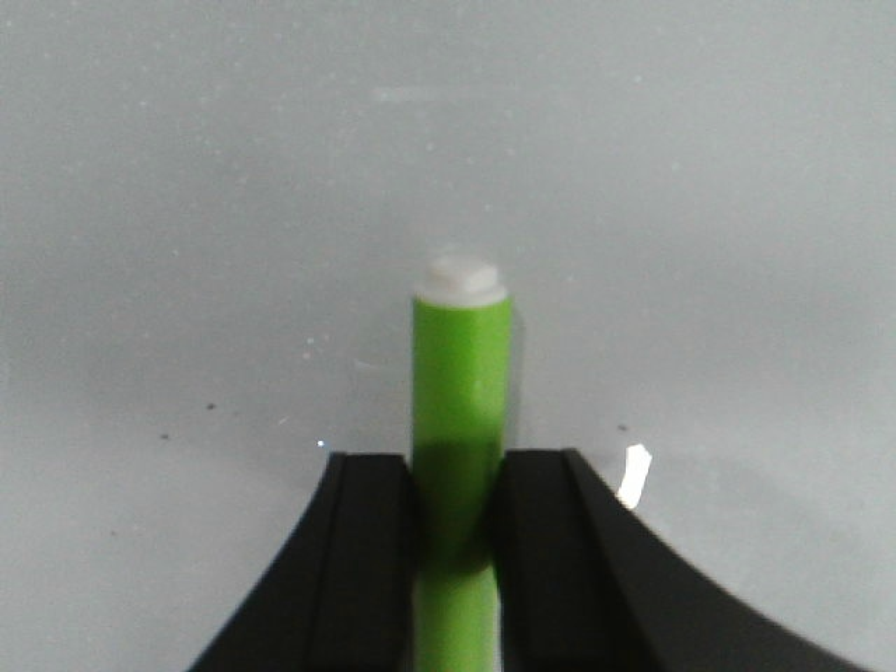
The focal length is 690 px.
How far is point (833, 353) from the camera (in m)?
0.111
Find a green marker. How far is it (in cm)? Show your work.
Location: (462, 301)
Edge pixels: (412, 463), (499, 464)
Span in the image = √((499 - 412)² + (464 - 463)²) = 87 px
Actual span ≈ 1.3 cm
Distance from the camera = focal length · actual span / span in the image = 690 · 1.3 / 87 = 10.3 cm
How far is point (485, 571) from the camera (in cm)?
11.2
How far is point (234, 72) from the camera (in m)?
0.105
